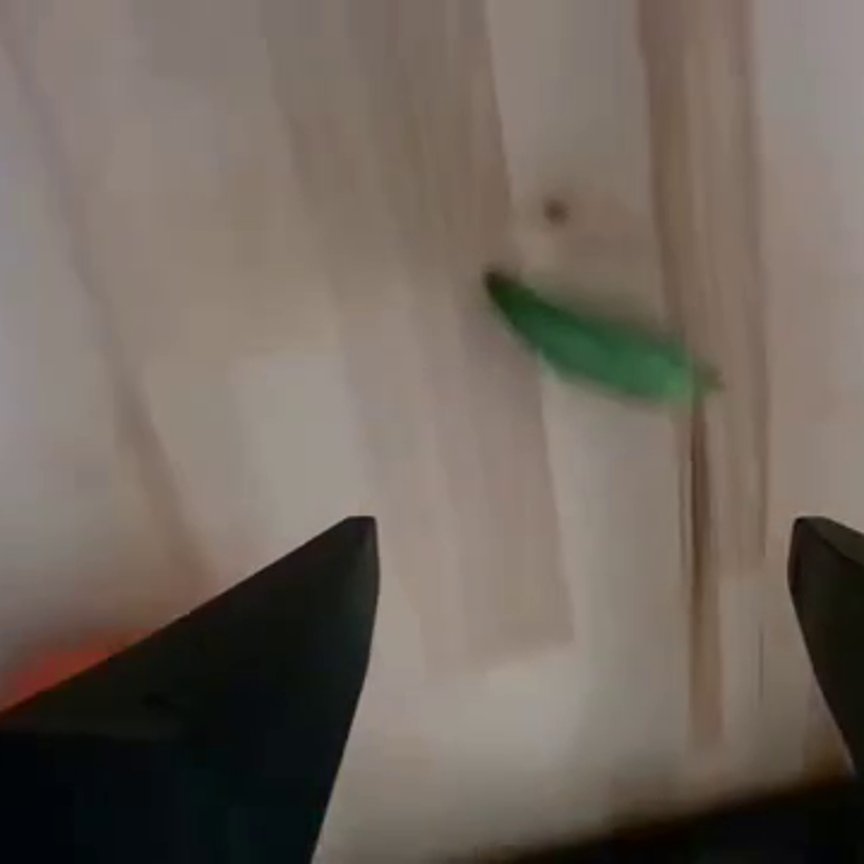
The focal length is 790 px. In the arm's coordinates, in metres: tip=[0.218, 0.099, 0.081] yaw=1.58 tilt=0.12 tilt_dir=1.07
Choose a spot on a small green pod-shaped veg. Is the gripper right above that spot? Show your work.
Small green pod-shaped veg: pixel (594, 349)
Spot straight below the gripper: (543, 365)
Offset right in the picture ≈ 0.011 m
Offset up in the picture ≈ 0.004 m
Picture right, in the arm's axes = (cos(yaw), sin(yaw)) = (cos(1.58), sin(1.58)) = (-0.009, 1.000)
Picture up, in the arm's axes = (-sin(yaw), cos(yaw)) = (-1.000, -0.009)
Move = offset right × picture right + offset up × picture up = 0.011 × (-0.009, 1.000) + 0.004 × (-1.000, -0.009) = (-0.004, 0.011) m
New position = tip + move = (0.218, 0.099) + (-0.004, 0.011) = (0.214, 0.110) m
Length of the move = √((-0.004)² + 0.011²) = 0.012 m
Lined up (within 0.02 m)? 0.012 < 0.02, so yes
